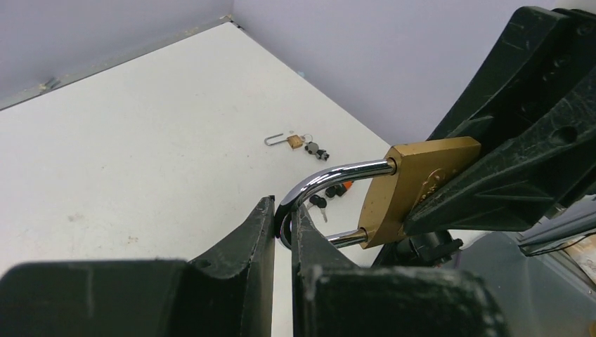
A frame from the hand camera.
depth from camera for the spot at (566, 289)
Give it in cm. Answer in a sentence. The camera is separated from the spot at (566, 289) by 72.0 cm.
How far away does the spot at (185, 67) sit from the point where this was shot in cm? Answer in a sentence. Along the camera's viewing axis, the spot at (185, 67) is 73.5 cm out.
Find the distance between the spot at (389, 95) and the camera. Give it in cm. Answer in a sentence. Measured from the camera, the spot at (389, 95) is 77.7 cm away.
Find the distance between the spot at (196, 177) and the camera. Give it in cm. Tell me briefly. The depth of the spot at (196, 177) is 59.0 cm.
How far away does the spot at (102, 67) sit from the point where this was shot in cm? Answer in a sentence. The distance from the camera to the spot at (102, 67) is 67.5 cm.
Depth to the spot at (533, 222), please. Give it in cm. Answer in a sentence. The distance from the camera to the spot at (533, 222) comes out to 16.6 cm.
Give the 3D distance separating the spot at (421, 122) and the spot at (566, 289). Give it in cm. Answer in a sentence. The actual distance between the spot at (421, 122) and the spot at (566, 289) is close to 52.6 cm.
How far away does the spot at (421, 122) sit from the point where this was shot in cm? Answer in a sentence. The distance from the camera to the spot at (421, 122) is 76.5 cm.
